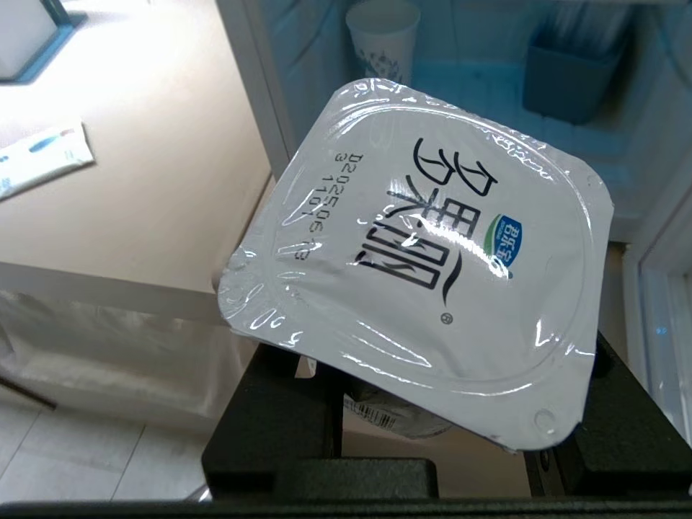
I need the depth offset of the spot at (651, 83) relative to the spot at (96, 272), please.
-0.127 m.
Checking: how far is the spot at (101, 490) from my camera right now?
Approximately 1.238 m.
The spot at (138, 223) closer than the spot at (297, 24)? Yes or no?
no
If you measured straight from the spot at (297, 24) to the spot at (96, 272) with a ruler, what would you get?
Straight line: 0.325 m.
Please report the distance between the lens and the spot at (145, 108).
Its depth is about 0.670 m.
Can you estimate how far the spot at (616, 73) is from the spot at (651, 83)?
approx 0.079 m
